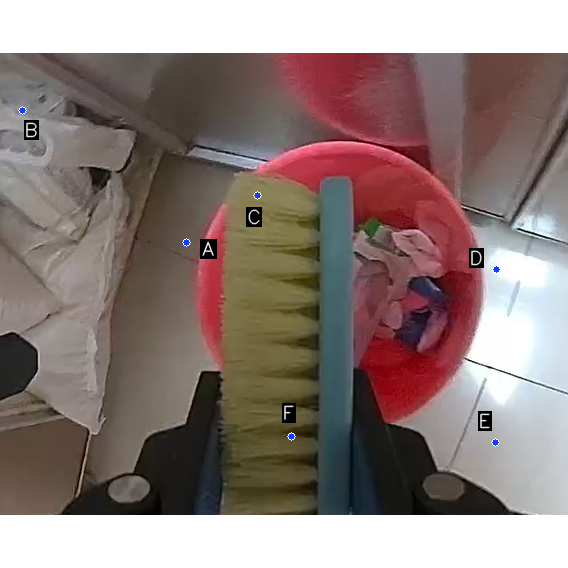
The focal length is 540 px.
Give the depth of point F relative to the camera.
4.3 in
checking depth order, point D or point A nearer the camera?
point D
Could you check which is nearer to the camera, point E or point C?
point C
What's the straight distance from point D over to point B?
20.9 in
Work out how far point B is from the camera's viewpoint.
17.1 in
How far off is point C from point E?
22.3 in
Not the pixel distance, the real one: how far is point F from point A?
23.6 in
